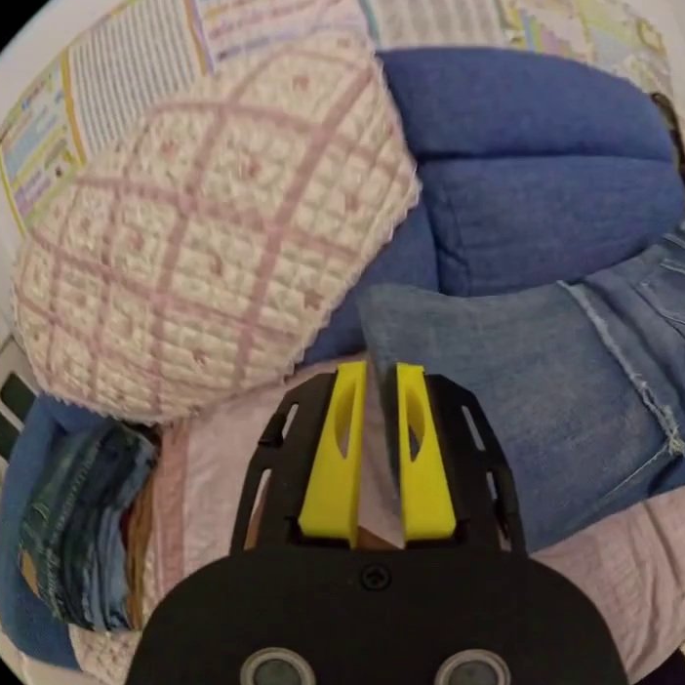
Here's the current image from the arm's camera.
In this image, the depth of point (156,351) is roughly 575 millimeters.
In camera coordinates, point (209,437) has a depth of 640 millimeters.
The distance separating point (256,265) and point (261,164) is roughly 202 millimeters.
